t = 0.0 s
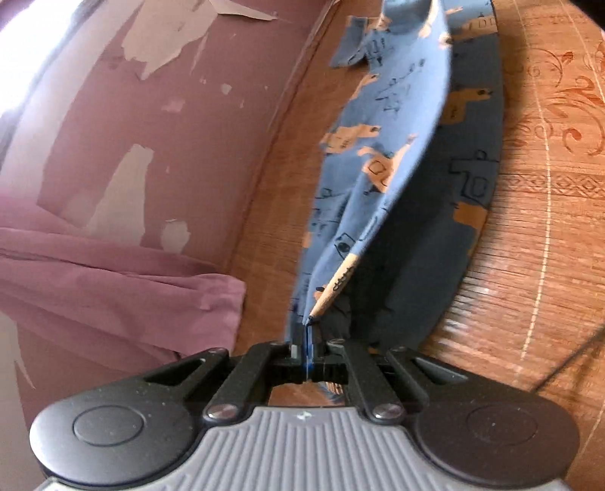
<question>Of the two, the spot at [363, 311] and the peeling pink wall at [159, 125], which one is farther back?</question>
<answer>The peeling pink wall at [159, 125].</answer>
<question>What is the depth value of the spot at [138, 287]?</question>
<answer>Approximately 41.5 centimeters.</answer>
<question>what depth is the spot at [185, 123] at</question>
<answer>Approximately 48.7 centimeters.</answer>
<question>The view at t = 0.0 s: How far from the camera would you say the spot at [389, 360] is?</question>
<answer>Approximately 9.0 centimeters.</answer>
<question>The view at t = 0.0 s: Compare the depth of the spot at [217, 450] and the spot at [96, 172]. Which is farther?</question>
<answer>The spot at [96, 172].</answer>
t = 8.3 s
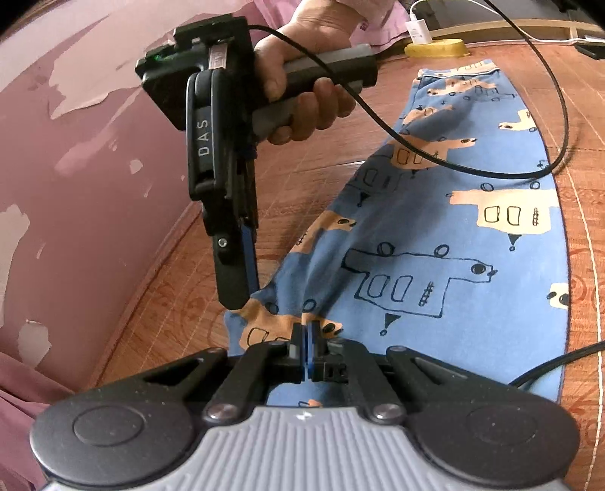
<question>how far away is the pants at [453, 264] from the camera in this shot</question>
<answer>Approximately 14.5 centimeters.</answer>
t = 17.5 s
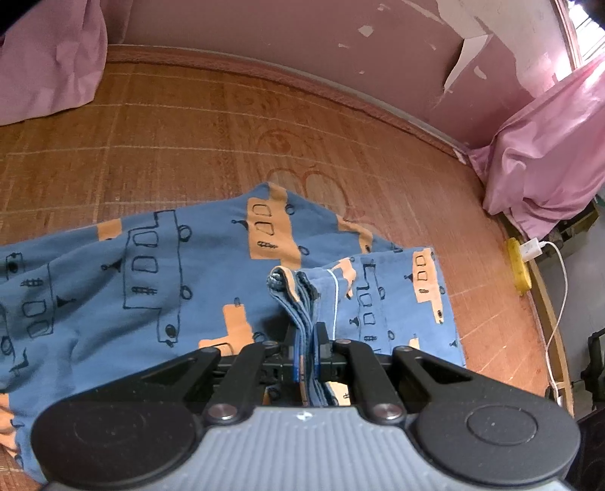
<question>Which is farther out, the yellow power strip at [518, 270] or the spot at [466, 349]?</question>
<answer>The yellow power strip at [518, 270].</answer>
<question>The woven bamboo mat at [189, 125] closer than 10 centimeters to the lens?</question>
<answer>No.</answer>
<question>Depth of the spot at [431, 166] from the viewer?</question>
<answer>Approximately 50.4 centimeters.</answer>
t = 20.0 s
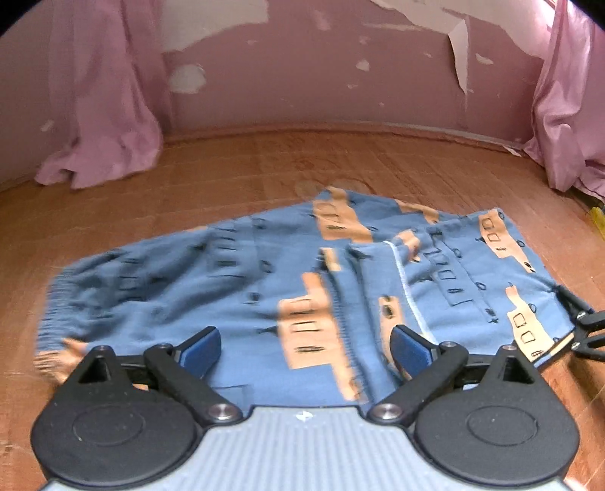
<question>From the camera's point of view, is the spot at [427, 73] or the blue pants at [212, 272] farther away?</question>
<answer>The spot at [427, 73].</answer>
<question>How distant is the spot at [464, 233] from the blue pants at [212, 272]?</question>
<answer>Approximately 23.9 centimeters.</answer>
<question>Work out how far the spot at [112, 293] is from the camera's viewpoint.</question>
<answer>Approximately 17.6 centimeters.</answer>
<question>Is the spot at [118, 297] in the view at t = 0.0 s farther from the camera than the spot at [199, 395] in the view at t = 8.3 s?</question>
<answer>Yes.</answer>
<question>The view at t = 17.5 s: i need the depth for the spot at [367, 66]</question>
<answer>Approximately 43.2 centimeters.</answer>
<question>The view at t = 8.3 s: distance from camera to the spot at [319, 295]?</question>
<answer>Approximately 18.5 centimeters.</answer>
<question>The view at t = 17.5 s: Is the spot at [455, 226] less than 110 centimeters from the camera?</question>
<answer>Yes.</answer>
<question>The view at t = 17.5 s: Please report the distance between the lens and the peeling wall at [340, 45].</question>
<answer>Approximately 37.8 centimeters.</answer>
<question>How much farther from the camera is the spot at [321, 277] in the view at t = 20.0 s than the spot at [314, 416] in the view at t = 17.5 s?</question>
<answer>14.7 centimeters.</answer>
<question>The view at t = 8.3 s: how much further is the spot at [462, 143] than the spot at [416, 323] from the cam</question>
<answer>Approximately 7.5 centimeters.</answer>
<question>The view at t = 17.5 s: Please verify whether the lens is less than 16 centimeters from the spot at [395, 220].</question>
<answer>No.</answer>
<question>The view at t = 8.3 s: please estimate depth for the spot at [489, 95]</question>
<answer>Approximately 23.9 centimeters.</answer>
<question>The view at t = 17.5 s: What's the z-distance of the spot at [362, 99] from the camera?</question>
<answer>Approximately 46.3 centimeters.</answer>
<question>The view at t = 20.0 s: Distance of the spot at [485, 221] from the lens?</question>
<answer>Approximately 25.5 centimeters.</answer>
